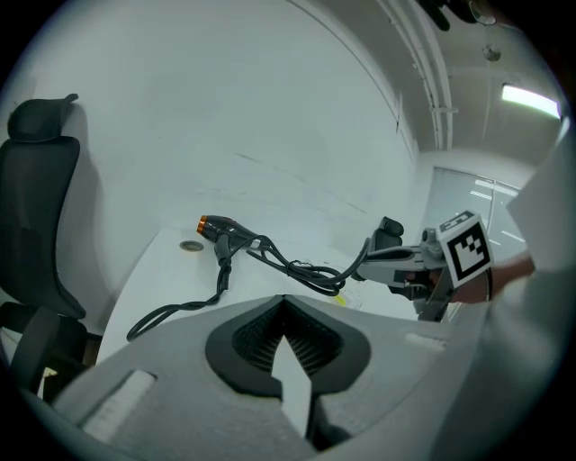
point (248, 132) distance from viewpoint (metres)	0.421
point-to-point distance point (265, 221)–point (222, 326) (metres)	0.529
distance from camera to point (222, 326) (metres)	0.058
point (250, 240) depth value (metres)	0.428
Euclidean distance point (165, 197) to point (248, 132) (metres)	0.364
